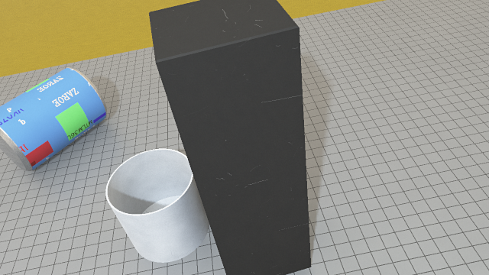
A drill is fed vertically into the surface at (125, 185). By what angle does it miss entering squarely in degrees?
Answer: 90 deg.
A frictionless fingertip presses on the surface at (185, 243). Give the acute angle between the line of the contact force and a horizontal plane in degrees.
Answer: 0 deg.
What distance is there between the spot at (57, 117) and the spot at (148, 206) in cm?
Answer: 15cm.
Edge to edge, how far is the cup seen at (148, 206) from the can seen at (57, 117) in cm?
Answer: 14cm.
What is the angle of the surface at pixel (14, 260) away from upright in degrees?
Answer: 90 deg.
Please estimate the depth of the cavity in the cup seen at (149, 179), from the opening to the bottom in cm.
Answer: 6cm.
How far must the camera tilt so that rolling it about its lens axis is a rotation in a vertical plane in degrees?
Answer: 41 deg.
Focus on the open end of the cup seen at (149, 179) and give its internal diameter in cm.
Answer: 7cm.
